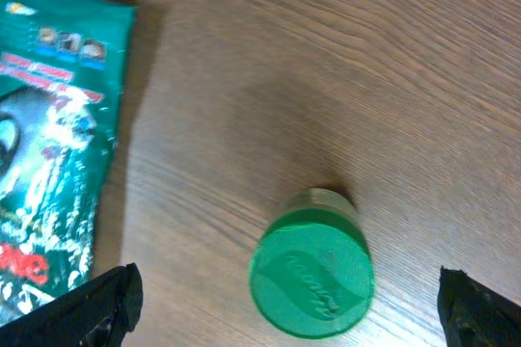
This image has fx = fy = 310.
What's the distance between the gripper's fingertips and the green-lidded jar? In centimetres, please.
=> 6.6
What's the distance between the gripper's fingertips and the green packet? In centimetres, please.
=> 24.5
